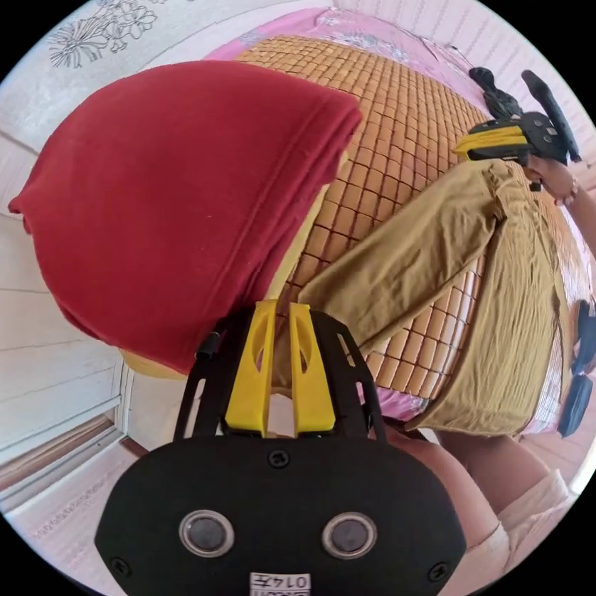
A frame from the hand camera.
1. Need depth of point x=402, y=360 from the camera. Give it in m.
Maybe 0.230 m.
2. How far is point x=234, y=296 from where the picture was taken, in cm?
12.3 cm from the camera.
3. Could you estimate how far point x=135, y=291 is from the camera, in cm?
Somewhere near 9.5 cm.
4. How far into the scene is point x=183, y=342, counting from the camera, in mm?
Approximately 115 mm.
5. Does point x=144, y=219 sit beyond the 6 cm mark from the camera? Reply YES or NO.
YES.
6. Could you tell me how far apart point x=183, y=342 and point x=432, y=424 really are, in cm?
That's roughly 35.1 cm.
